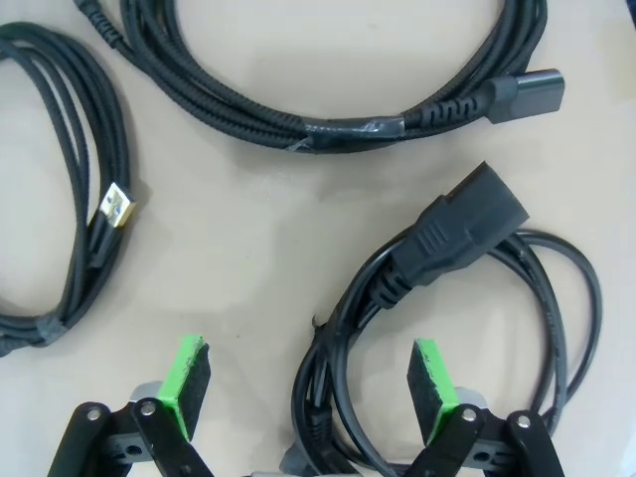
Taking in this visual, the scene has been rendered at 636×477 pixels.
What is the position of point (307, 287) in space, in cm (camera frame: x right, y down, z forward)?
(-0.5, 1.7, 14.5)

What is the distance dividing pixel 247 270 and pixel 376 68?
3.66 inches

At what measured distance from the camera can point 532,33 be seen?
0.11 metres

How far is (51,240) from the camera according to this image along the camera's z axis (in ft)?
0.45

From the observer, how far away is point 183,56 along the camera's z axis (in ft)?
0.35

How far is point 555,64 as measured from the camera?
0.391 ft

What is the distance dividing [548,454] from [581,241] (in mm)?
117

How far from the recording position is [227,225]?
13.7 centimetres

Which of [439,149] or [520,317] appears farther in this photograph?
[520,317]

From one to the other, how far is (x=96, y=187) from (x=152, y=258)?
3.9 cm

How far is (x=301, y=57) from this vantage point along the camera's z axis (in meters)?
0.12

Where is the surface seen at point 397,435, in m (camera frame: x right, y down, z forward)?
(0.042, 0.101, 0.172)

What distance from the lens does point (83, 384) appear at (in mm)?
160

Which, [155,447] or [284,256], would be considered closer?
[155,447]

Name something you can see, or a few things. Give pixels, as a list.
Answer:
- plug cable [467, 224]

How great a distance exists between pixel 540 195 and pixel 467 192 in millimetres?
60

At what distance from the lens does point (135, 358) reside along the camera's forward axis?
15.4 centimetres

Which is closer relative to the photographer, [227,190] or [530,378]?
[227,190]
